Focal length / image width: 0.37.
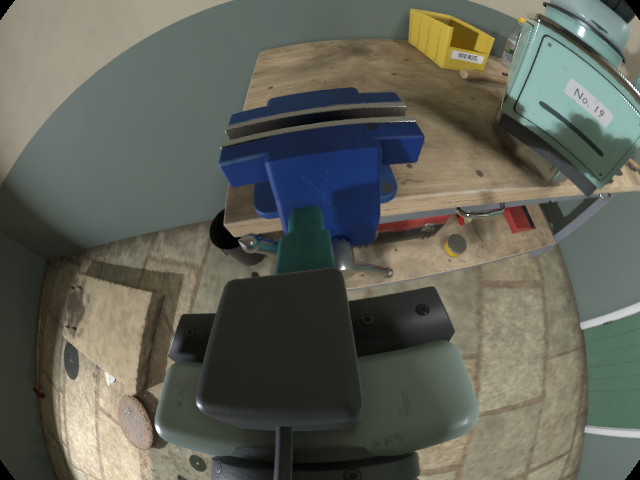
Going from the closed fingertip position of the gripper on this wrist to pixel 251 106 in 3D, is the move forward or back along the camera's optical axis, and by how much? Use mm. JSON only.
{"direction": "forward", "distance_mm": 227}

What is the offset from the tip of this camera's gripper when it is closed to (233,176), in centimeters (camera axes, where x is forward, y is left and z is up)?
(-0.5, 5.3, 3.4)

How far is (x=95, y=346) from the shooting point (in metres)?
0.948

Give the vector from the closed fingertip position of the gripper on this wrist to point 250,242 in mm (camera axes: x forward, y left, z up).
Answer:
(-23, 33, -12)

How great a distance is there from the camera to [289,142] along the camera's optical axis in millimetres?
142

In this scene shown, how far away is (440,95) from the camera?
0.364 meters

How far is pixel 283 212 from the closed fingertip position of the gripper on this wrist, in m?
0.021

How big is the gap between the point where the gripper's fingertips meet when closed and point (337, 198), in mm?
27

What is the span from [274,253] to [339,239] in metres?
0.056

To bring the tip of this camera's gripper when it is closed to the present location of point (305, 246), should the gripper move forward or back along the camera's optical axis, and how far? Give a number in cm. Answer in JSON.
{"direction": "back", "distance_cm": 4.1}

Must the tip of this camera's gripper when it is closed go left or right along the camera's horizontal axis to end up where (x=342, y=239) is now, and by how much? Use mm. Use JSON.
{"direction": "right", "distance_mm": 25}

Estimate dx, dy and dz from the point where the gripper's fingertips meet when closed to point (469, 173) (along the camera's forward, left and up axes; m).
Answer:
(0.115, -0.218, 0.083)

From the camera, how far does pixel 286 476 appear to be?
26 mm

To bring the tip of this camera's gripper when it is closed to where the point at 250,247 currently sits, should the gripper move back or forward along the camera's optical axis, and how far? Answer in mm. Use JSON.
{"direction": "back", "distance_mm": 23}

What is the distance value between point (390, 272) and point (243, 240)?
0.153 m

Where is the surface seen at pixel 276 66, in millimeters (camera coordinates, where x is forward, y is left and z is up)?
(469, 109, 437)

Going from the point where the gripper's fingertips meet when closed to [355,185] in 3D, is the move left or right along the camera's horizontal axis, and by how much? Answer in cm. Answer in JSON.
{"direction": "right", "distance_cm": 3.2}

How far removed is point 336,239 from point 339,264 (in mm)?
21

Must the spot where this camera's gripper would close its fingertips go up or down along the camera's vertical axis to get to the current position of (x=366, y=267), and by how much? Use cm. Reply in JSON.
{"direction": "down", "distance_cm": 3.5}

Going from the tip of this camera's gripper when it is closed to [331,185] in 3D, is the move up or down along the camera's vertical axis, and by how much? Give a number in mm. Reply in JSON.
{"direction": "up", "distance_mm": 26}
